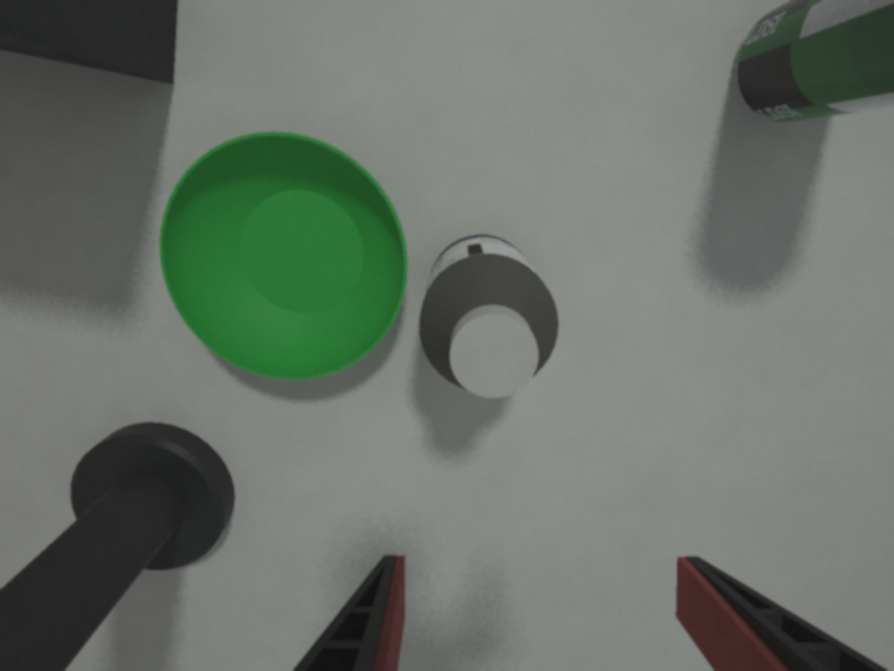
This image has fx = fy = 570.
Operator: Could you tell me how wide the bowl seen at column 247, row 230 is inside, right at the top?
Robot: about 11.4 cm
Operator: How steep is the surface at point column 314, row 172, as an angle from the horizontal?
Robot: about 40 deg
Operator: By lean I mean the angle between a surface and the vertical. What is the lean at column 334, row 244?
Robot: about 90 deg
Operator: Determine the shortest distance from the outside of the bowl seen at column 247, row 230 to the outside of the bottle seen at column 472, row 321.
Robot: about 1.0 cm
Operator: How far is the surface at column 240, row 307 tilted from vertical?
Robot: about 50 deg
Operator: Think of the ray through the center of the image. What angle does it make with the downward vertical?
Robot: about 16 deg
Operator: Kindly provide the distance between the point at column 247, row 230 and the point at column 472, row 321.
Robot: about 16.4 cm
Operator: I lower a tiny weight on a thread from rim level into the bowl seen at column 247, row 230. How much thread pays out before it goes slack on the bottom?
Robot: about 3.3 cm
